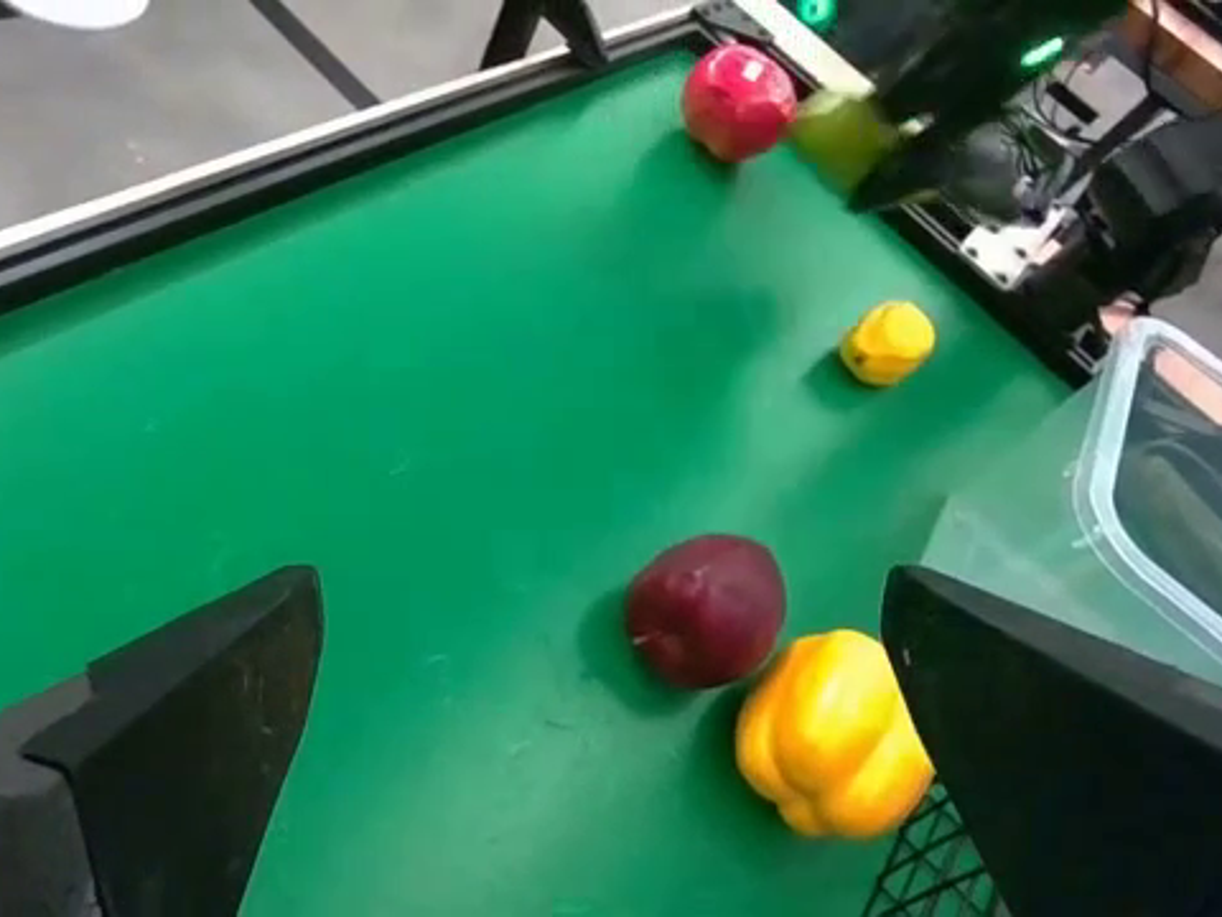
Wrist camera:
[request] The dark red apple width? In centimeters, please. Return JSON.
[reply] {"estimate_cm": 6.9}
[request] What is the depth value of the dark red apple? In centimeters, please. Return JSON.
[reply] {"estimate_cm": 34.6}
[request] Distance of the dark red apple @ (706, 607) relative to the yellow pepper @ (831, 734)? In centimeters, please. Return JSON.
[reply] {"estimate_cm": 6.9}
